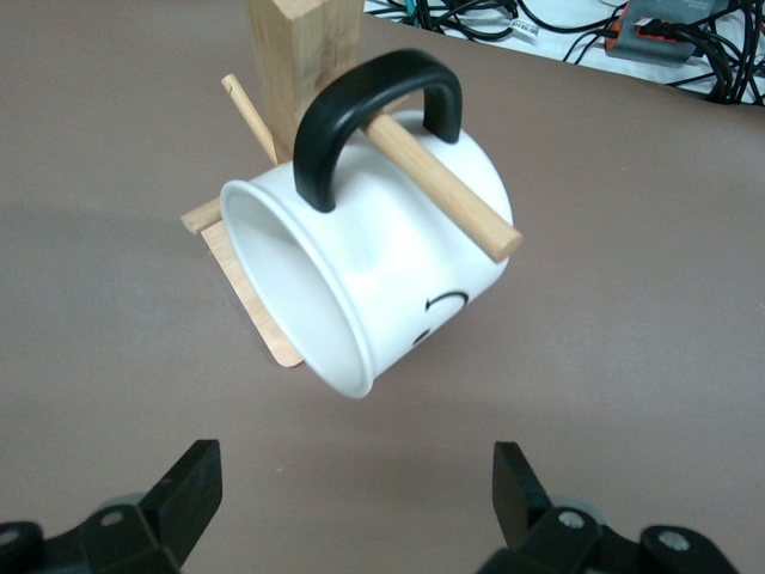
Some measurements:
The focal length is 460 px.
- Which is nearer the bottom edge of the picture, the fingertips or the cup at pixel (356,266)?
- The fingertips
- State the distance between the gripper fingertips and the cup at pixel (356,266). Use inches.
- Around 2.9 inches
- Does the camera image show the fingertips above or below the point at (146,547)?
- Above
